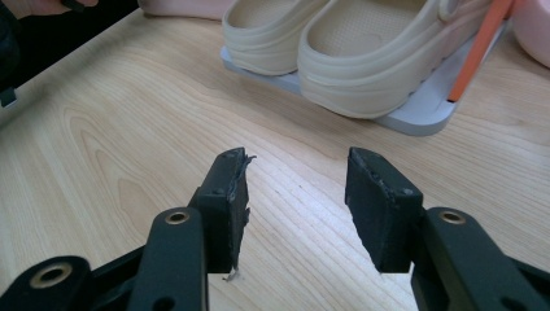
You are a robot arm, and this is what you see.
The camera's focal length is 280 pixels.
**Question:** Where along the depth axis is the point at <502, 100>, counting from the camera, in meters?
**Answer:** 0.207 m

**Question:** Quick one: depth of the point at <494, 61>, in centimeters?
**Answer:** 22.9 cm

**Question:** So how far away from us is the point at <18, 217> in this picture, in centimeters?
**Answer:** 26.4 cm

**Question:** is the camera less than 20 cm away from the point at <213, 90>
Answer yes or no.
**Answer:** no

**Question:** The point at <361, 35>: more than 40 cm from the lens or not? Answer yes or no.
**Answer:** no

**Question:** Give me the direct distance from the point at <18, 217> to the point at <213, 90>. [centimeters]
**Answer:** 22.0 cm

